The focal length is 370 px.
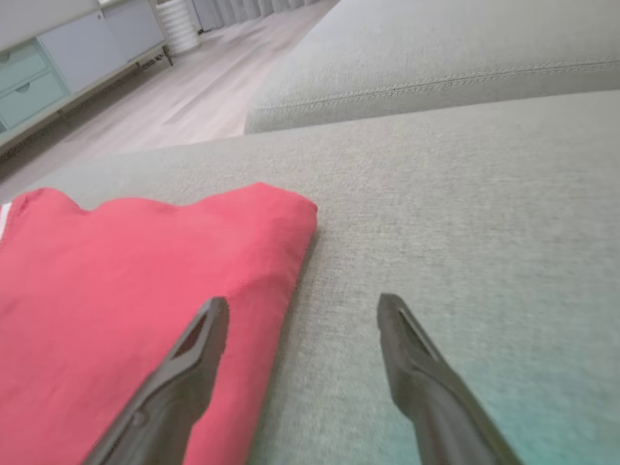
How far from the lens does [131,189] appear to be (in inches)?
12.18

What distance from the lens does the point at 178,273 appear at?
0.144m

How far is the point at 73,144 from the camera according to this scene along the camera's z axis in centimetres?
199.4

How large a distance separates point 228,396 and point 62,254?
123mm

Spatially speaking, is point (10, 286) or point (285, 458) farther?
point (10, 286)

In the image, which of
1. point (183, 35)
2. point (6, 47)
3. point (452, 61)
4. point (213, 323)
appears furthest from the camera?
point (183, 35)

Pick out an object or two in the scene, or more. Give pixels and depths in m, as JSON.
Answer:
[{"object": "garment", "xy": [78, 316], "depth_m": 0.141}]

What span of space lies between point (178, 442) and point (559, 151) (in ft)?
0.697

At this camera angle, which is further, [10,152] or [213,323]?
[10,152]

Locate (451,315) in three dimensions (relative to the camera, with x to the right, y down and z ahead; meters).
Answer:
(0.050, 0.029, 0.129)

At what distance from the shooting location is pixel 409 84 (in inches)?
17.82

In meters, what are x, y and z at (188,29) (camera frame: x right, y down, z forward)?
(-0.985, -1.632, 3.165)

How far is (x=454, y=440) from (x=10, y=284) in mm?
199

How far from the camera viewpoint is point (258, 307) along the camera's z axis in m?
0.130

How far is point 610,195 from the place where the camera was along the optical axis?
0.157 meters

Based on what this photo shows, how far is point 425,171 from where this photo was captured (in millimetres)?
208

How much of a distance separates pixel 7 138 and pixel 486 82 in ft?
7.319

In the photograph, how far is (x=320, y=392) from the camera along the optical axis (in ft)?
0.390
